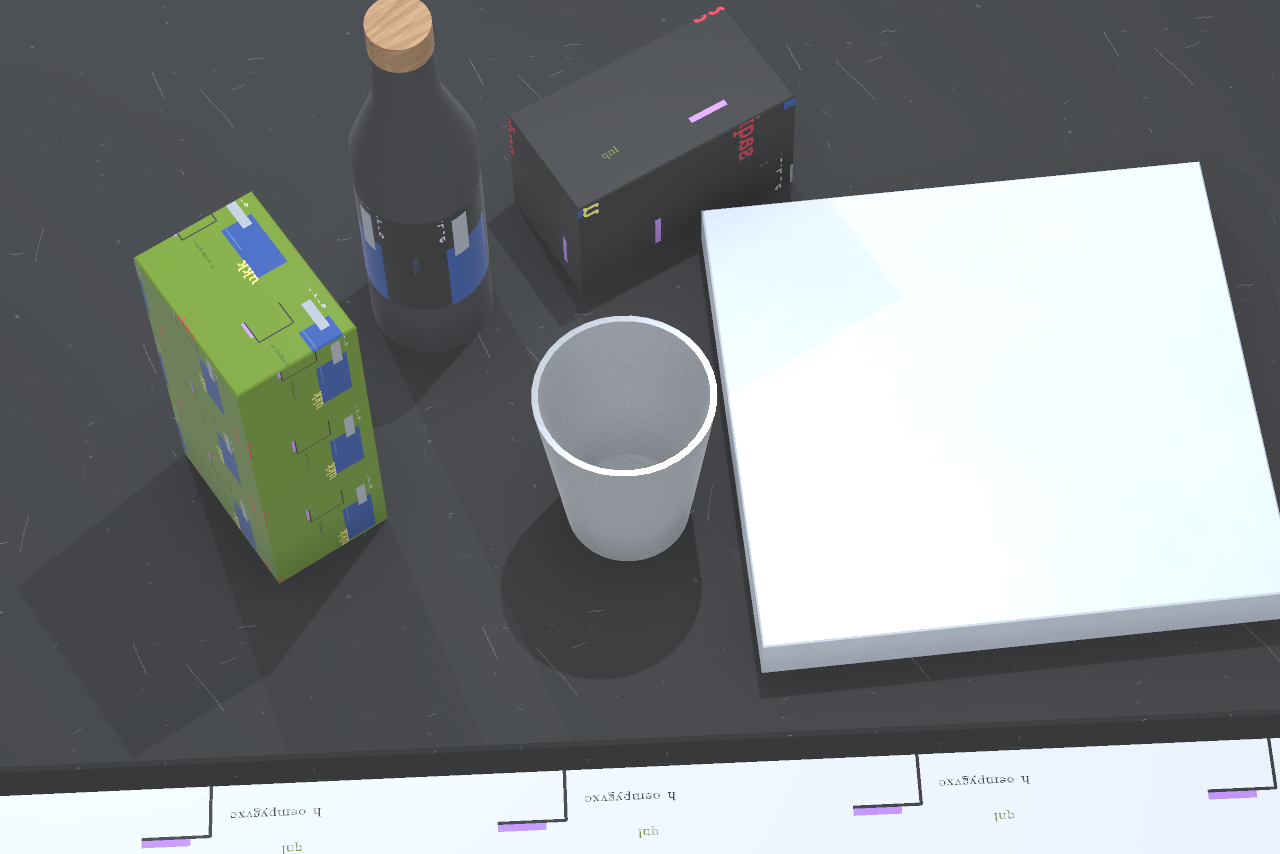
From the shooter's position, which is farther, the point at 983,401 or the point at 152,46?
the point at 152,46

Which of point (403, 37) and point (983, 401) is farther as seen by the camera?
point (983, 401)

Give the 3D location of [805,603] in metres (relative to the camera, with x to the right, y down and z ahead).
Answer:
(0.076, 0.082, 1.594)

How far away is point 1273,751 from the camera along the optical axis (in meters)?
2.486

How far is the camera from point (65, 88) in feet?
5.838

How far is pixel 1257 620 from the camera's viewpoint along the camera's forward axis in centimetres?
161.6

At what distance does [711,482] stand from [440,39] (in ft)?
0.976

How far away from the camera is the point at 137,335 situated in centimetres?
170.5

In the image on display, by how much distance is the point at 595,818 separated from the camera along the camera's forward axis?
2.468 metres

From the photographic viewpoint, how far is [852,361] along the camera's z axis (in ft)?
5.441

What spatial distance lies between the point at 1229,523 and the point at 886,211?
0.233m

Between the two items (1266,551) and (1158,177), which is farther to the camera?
(1158,177)

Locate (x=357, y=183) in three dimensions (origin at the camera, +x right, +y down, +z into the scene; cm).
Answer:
(-13.0, -11.2, 159.4)

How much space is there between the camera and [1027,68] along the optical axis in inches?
69.95

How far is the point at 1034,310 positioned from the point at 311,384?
1.222 feet

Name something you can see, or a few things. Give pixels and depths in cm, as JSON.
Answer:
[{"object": "box", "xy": [265, 385], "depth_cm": 148.9}]

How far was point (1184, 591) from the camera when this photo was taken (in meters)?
1.594

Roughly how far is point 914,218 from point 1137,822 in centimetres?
88.1
